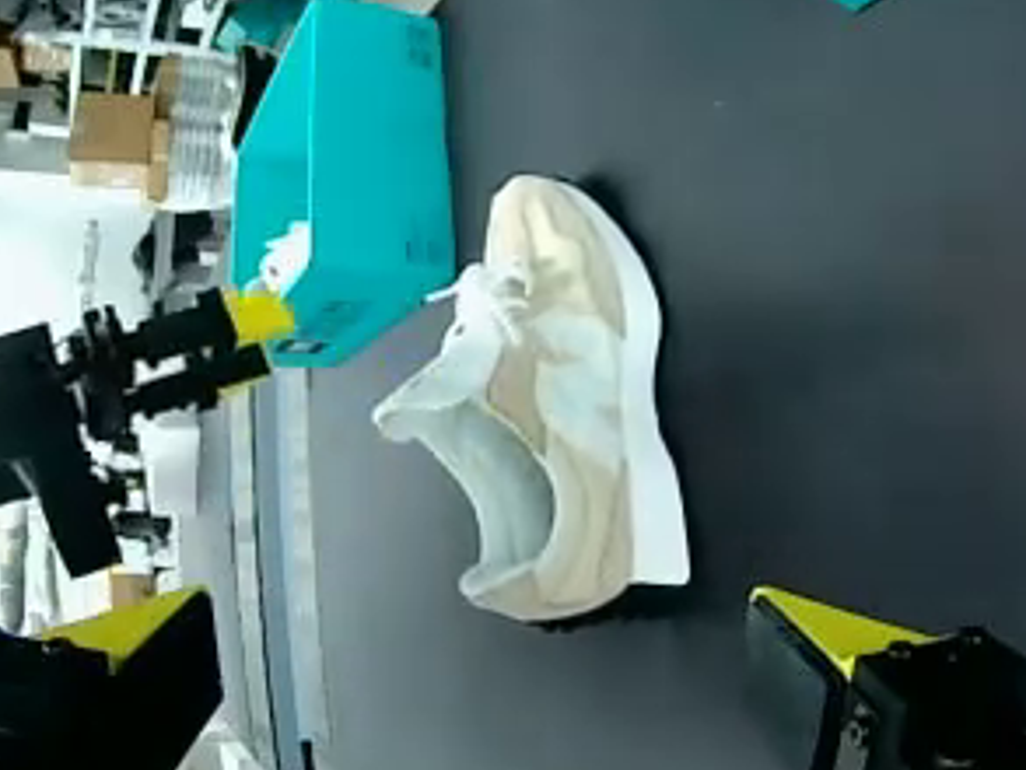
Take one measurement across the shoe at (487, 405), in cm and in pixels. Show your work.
Real size ≈ 15.8 cm
Endpoints: (375, 419), (653, 386)
Apparent size = sqrt((653 - 375)^2 + (419 - 386)^2) = 280 px
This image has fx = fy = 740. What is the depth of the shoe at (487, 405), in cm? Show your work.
Depth = focal length * real size / apparent size = 740 * 15.8 / 280 = 41.8 cm
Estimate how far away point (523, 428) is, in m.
0.38
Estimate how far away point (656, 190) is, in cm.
43.9
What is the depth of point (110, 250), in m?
4.66
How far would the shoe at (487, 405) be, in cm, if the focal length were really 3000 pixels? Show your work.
Depth = focal length * real size / apparent size = 3000 * 15.8 / 280 = 169.3 cm
